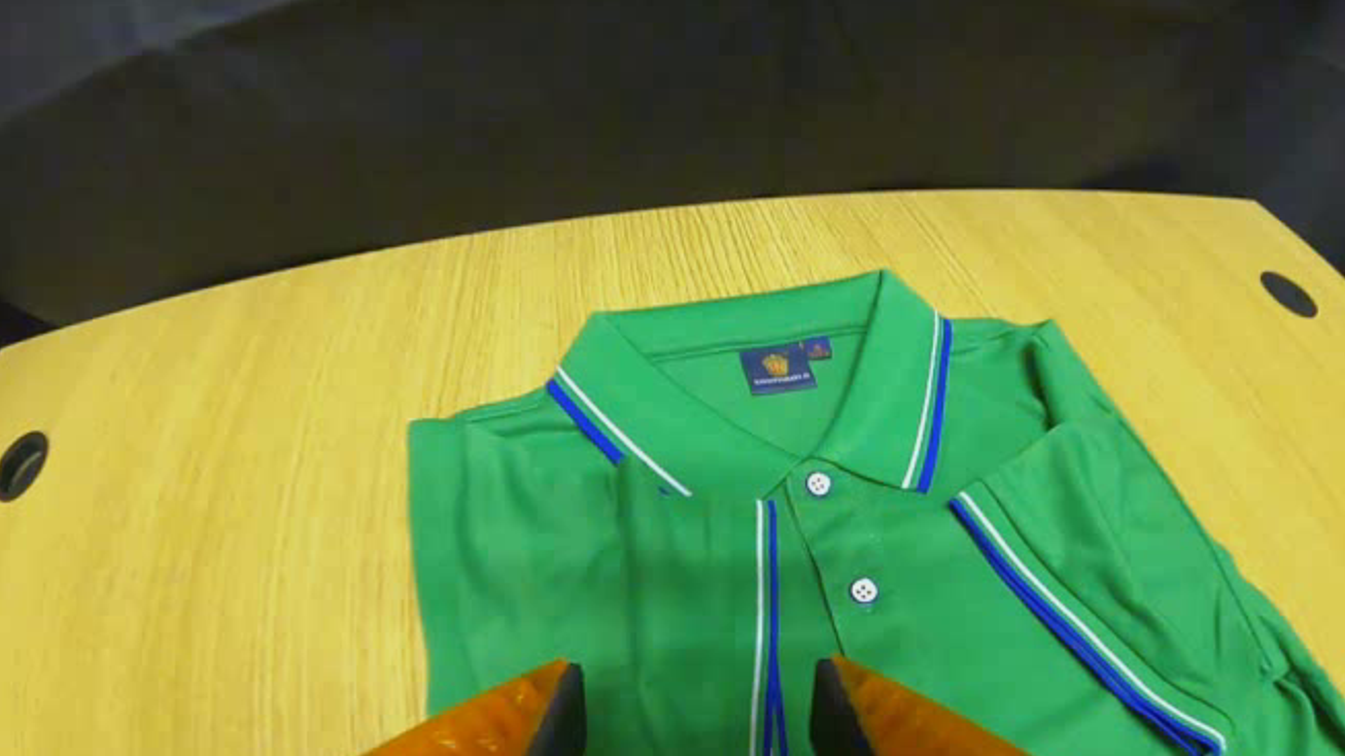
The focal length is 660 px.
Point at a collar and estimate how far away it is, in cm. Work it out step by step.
Position in the image: (612, 388)
Edges: (557, 400), (944, 376)
Span in the image = √((944 − 557)² + (400 − 376)²) = 388 px
True span ≈ 15.9 cm
Depth = focal length × true span / span in the image = 660 × 15.9 / 388 = 27.0 cm
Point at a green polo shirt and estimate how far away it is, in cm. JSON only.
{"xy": [814, 470], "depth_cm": 23.4}
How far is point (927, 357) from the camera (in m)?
0.27
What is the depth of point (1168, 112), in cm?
32.4
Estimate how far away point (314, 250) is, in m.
0.33
